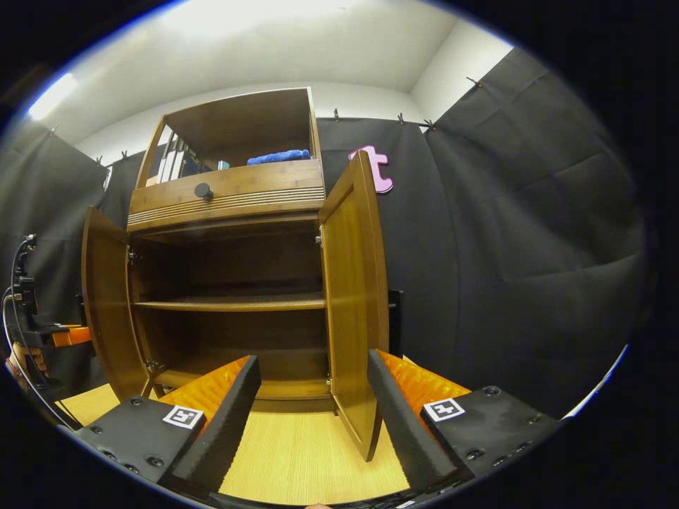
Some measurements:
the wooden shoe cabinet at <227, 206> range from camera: 0.49 metres.
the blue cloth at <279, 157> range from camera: 0.57 metres.
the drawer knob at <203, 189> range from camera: 0.45 metres.
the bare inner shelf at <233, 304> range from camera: 0.48 metres.
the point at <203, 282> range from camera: 0.79 metres.
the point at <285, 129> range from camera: 0.87 metres.
